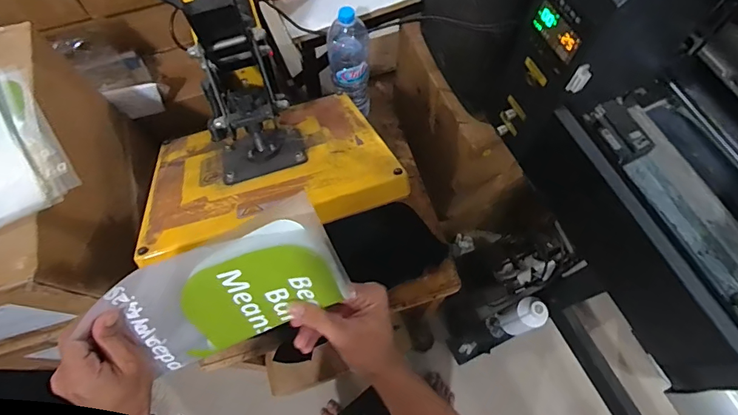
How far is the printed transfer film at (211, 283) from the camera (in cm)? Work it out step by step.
Edges: (73, 339), (325, 230)
Actual size ≈ 27.2 cm
Apparent size = sqrt((325 - 73)^2 + (339 - 230)^2) = 275 px
Focal length ≈ 440 px
Distance from the camera = focal length * actual size / apparent size = 440 * 27.2 / 275 = 43.5 cm
